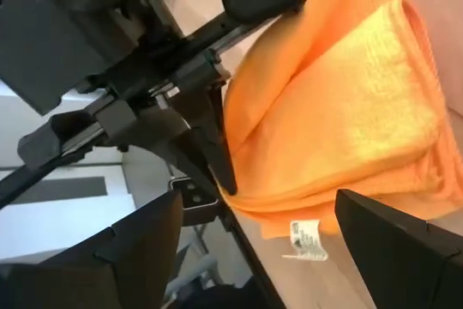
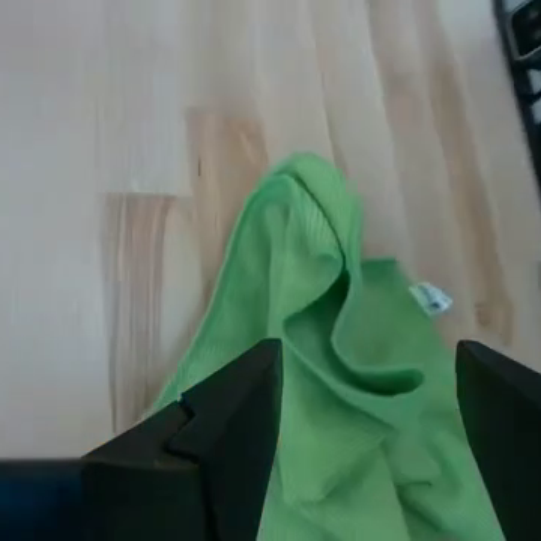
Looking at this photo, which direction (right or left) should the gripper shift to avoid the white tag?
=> Left.
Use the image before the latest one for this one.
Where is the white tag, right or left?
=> Right.
